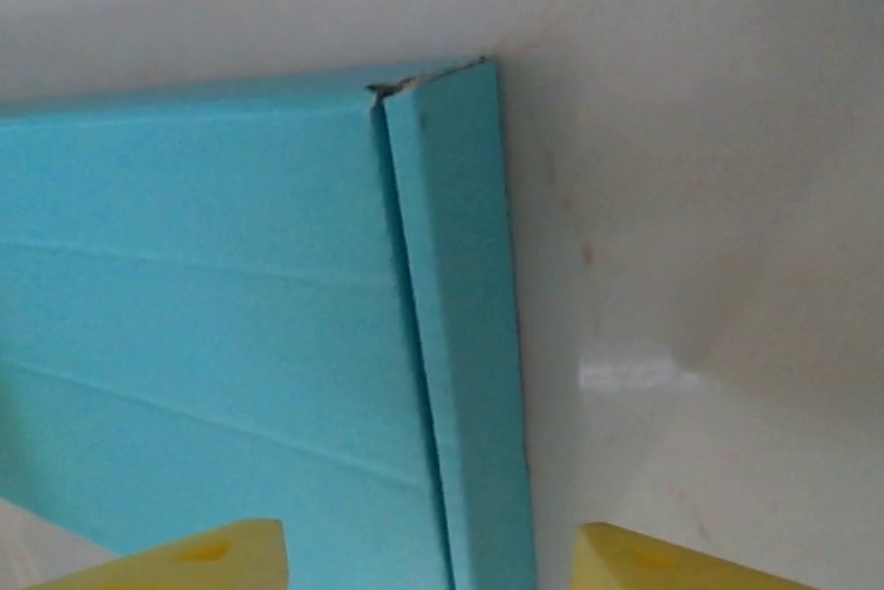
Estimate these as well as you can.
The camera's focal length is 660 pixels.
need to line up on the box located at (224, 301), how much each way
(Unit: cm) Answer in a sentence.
For the TCP to aim directly at the box, the required in-plane correction is 3.7 cm left and 2.2 cm up.
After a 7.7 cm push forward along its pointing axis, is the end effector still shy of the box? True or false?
false
